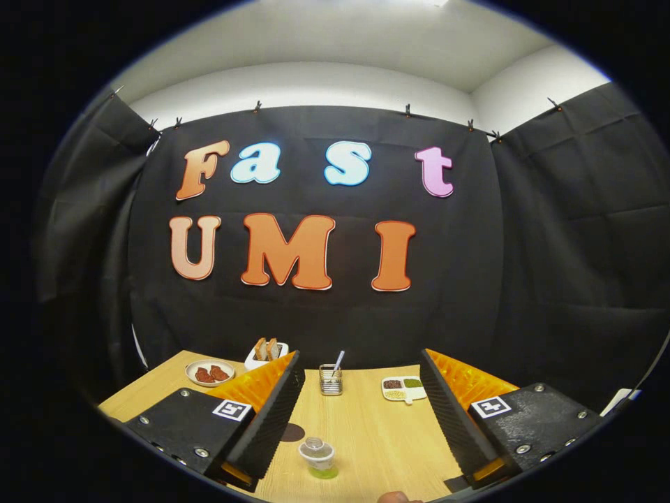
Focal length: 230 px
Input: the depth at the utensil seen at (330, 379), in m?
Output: 0.622 metres.
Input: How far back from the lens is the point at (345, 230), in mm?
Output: 816 millimetres.
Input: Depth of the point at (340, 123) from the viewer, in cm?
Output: 87.0 centimetres.
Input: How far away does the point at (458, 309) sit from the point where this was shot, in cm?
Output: 77.5 centimetres.
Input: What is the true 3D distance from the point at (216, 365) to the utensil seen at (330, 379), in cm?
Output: 45.2 centimetres.
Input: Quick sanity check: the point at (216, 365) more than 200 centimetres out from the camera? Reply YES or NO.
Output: NO.
